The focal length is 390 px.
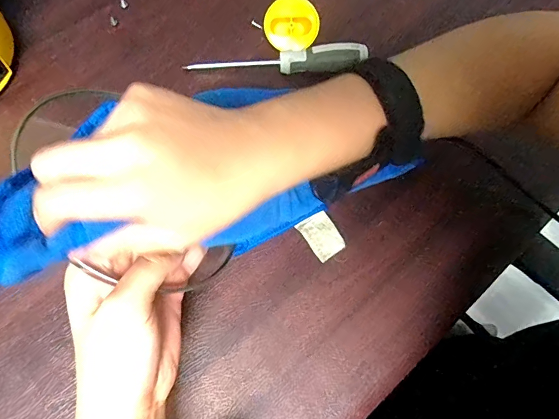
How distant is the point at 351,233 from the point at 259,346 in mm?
126

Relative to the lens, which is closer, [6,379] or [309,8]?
[6,379]

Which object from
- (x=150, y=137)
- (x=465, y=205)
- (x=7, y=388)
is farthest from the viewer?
(x=465, y=205)

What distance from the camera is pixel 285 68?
0.40 m

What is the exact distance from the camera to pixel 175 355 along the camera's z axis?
0.781 ft

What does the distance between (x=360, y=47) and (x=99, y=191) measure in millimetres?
316

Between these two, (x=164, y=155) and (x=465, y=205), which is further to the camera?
(x=465, y=205)

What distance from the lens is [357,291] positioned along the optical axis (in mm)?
336

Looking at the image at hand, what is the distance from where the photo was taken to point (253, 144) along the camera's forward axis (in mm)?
211

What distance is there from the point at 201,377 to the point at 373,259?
0.573 ft

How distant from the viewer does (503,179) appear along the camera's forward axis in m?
0.37

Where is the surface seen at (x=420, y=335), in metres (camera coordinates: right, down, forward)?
(0.115, 0.104, 0.329)

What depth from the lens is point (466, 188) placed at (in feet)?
1.22

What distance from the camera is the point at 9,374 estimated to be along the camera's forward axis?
291 mm

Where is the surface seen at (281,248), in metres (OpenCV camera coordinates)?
(0.002, 0.035, 0.344)

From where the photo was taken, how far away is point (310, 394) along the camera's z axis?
0.30m

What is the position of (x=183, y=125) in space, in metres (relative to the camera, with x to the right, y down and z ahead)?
(-0.049, -0.043, 0.197)

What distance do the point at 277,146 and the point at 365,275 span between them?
0.17 metres

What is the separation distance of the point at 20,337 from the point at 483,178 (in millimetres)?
421

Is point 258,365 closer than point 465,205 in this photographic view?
Yes

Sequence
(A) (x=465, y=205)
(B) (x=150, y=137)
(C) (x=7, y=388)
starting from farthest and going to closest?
(A) (x=465, y=205) → (C) (x=7, y=388) → (B) (x=150, y=137)

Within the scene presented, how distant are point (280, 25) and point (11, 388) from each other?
1.388 feet

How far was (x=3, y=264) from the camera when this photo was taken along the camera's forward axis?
181 millimetres
